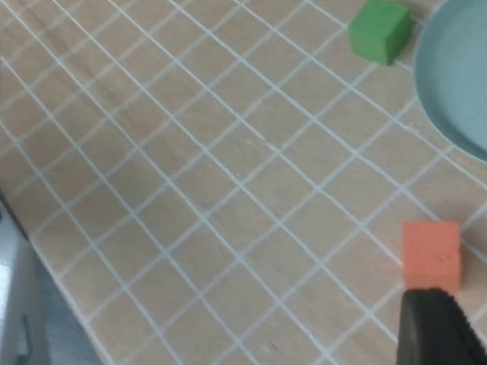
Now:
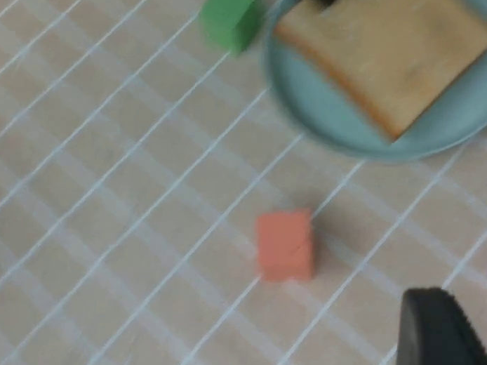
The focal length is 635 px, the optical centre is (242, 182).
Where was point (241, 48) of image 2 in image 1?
[388, 60]
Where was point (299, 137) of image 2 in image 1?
[448, 149]
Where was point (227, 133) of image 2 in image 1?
[371, 142]
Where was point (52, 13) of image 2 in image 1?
[206, 24]
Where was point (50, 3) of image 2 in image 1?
[204, 15]
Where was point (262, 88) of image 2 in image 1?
[410, 99]
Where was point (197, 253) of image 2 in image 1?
[338, 256]
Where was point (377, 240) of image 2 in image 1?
out of view
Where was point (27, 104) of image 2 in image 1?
[180, 107]
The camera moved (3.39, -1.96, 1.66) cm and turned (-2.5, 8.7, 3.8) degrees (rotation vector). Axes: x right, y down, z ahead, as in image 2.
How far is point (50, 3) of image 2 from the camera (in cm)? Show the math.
Match in image 1: (204, 15)
Lens distortion: small
With the camera's turn undone = (204, 15) rotated by (2.5, -8.7, -3.8) degrees = (92, -13)
Shift in x = 92 − 50 = 42 px
Pixels from centre = 92 − 242 = -150 px
Depth = (focal length × move right − pixels from centre × move ahead) ÷ shift = (635 × 3.39 − (-150) × 1.66) ÷ 42 = (2152.65 − (-249)) ÷ 42 = 2401.65 ÷ 42 = 57.2 cm
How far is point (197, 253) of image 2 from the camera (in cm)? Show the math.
Match in image 1: (338, 256)
Lens distortion: small
With the camera's turn undone = (338, 256) rotated by (2.5, -8.7, -3.8) degrees = (244, 224)
Shift in x = 244 − 197 = 47 px
Pixels from centre = 244 − 242 = 2 px
Depth = (focal length × move right − pixels from centre × move ahead) ÷ shift = (635 × 3.39 − 2 × 1.66) ÷ 47 = (2152.65 − 3.32) ÷ 47 = 2149.33 ÷ 47 = 45.7 cm
